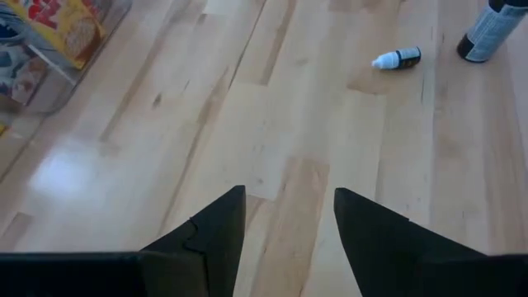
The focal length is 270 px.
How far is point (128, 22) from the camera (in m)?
0.395
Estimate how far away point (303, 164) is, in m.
0.263
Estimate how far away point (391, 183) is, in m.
0.244
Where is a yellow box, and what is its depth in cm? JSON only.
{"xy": [61, 19], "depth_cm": 32.0}
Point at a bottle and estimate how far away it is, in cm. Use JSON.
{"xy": [501, 16], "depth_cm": 24.1}
